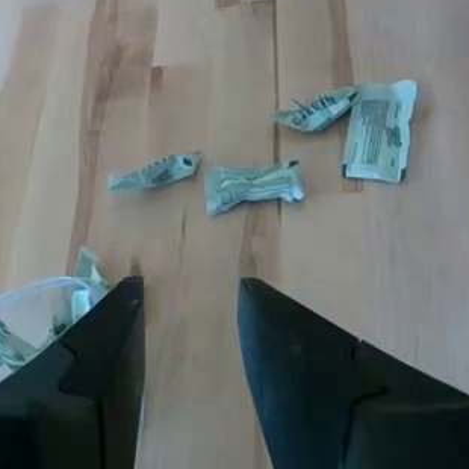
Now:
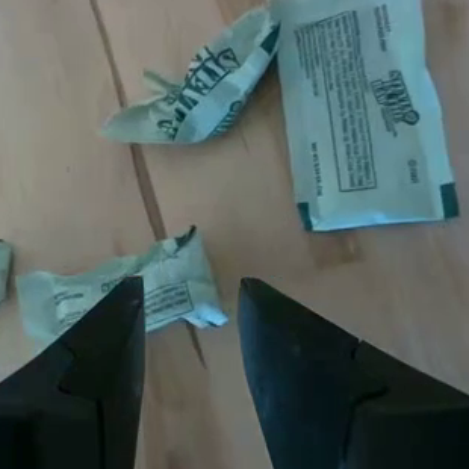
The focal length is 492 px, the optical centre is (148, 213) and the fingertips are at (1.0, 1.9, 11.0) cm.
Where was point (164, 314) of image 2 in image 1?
[274, 186]
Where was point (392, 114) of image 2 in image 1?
[391, 140]
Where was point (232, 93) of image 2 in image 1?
[329, 113]
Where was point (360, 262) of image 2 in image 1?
[361, 193]
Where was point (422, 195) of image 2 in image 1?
[393, 171]
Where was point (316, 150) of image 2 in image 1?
[357, 145]
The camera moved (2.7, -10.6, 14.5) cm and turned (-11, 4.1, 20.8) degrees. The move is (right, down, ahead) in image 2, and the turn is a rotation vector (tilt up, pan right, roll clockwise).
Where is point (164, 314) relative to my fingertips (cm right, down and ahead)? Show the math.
In image 1: (274, 186)
Lens distortion: small
Corrected for the turn = (274, 186) rotated by (11, -4.1, -20.8) degrees = (206, 54)
Disparity in y = 54 - 314 = -260 px
Pixels from centre = 54 - 213 = -159 px
Depth = (focal length * move down - pixels from centre * move ahead) / disparity = (492 * (-10.6) - (-159) * 14.5) / (-260) = (-5215.2 - (-2305.5)) / (-260) = -2909.7 / (-260) = 11.2 cm
Right of the camera = (x - centre x) * depth / focal length = (164 - 148) * 11.2 / 492 = 0.4 cm
Down from the camera = (y - centre y) * depth / focal length = (314 - 213) * 11.2 / 492 = 2.3 cm
Offset = (right, down, depth) - fingertips = (0.4, 2.3, 11.2) - (1.0, 1.9, 11.0) = (-0.6, 0.4, 0.2) cm
Would closing now pinch that exact spot? yes
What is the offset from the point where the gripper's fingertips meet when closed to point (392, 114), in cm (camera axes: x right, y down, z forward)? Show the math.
In image 1: (391, 140)
Lens distortion: small
Corrected for the turn = (391, 140) rotated by (11, -4.1, -20.8) degrees = (303, -35)
Disparity in y = -35 - 114 = -149 px
Pixels from centre = -35 - 213 = -248 px
Depth = (focal length * move down - pixels from centre * move ahead) / disparity = (492 * (-10.6) - (-248) * 14.5) / (-149) = (-5215.2 - (-3596)) / (-149) = -1619.2 / (-149) = 10.9 cm
Right of the camera = (x - centre x) * depth / focal length = (392 - 148) * 10.9 / 492 = 5.4 cm
Down from the camera = (y - centre y) * depth / focal length = (114 - 213) * 10.9 / 492 = -2.2 cm
Offset = (right, down, depth) - fingertips = (5.4, -2.2, 10.9) - (1.0, 1.9, 11.0) = (4.4, -4.1, -0.1) cm
Would closing now pinch that exact spot? no
